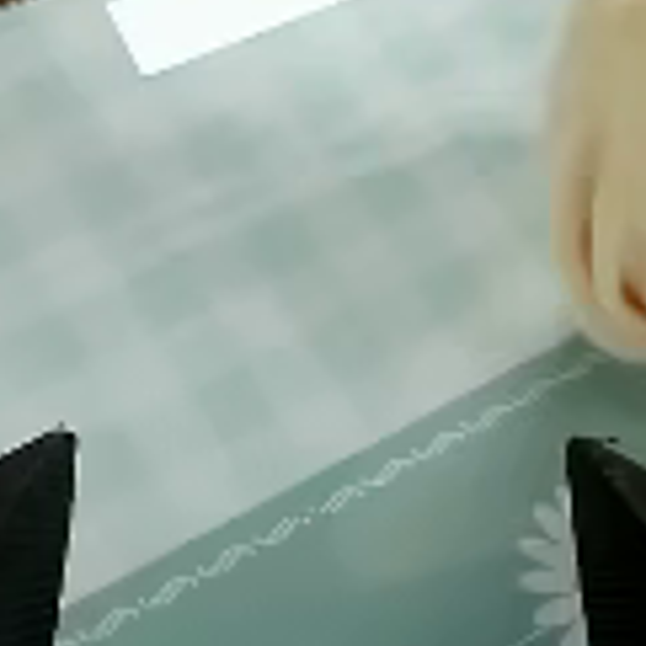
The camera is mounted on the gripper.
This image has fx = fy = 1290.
viewer distance to pixel (274, 445): 0.716 metres
viewer distance to pixel (643, 397): 0.755 metres
viewer distance to pixel (536, 114): 0.834 metres
viewer distance to pixel (98, 173): 0.777 metres
viewer distance to pixel (355, 595): 0.685 metres
viewer distance to pixel (525, 24): 0.867 metres
pixel (355, 467) distance from viewpoint: 0.716 metres
